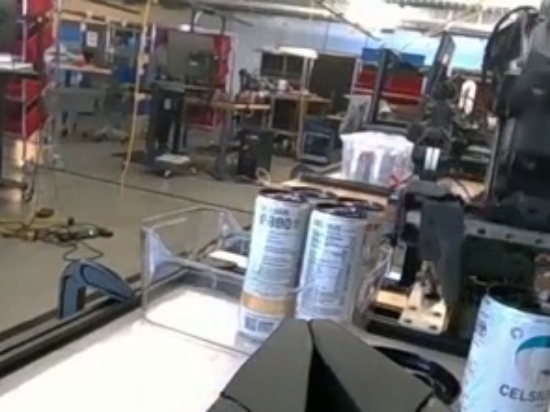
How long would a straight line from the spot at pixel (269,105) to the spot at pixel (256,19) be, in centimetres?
74.0 centimetres.
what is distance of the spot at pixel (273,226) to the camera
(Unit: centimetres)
60.8 centimetres.
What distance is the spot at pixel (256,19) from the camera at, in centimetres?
520.1 centimetres.
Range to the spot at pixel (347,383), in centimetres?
7.8 centimetres.
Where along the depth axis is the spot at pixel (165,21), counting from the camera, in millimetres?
5283 millimetres.
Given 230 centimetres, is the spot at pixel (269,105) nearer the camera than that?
No.
